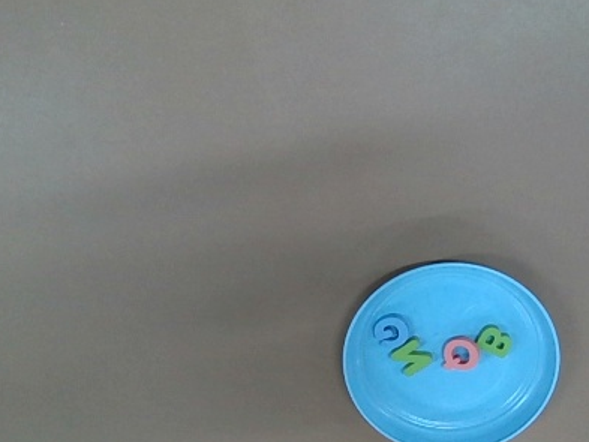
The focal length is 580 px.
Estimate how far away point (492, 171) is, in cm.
49.8
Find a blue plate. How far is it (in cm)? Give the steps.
Location: (450, 352)
Edge pixels: (343, 358), (559, 358)
Span in the image = 559 - 343 = 216 px
Physical span ≈ 19.8 cm
Distance = focal length * physical span / span in the image = 580 * 19.8 / 216 = 53.2 cm
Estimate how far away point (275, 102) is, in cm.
48.8
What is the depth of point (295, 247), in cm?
53.1
